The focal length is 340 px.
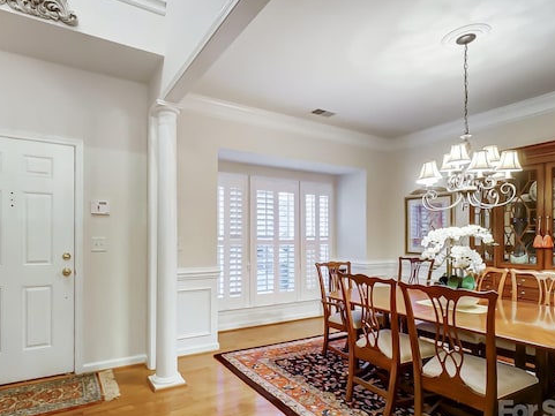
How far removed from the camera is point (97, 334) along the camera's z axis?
9.52 ft

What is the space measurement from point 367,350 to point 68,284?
254 centimetres

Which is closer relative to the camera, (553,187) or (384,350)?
(384,350)

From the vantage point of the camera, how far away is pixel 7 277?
2553 millimetres

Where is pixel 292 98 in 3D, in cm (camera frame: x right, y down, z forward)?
(15, -122, 385)

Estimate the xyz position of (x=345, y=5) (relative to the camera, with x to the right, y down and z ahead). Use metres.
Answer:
(0.44, -1.33, 2.33)

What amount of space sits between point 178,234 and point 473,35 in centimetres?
307

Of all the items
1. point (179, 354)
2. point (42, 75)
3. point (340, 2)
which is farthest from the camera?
point (179, 354)

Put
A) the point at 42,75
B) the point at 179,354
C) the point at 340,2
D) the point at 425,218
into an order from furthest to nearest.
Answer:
the point at 425,218
the point at 179,354
the point at 42,75
the point at 340,2

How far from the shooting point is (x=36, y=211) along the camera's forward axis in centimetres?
269

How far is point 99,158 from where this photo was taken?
3005 mm

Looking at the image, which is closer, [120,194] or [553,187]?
[120,194]

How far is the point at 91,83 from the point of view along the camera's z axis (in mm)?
3007

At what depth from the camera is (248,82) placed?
343 cm

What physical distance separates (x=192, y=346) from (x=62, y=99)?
2.69 meters

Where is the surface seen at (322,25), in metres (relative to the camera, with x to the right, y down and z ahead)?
(0.31, -1.32, 2.55)

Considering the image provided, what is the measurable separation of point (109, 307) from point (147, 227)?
0.81 metres

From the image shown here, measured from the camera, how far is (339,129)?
4943 mm

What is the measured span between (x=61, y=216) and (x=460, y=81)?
12.9ft

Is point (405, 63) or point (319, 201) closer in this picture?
point (405, 63)

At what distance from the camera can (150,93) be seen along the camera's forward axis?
318cm

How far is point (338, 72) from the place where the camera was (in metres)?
3.26

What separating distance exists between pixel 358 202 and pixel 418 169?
954 millimetres
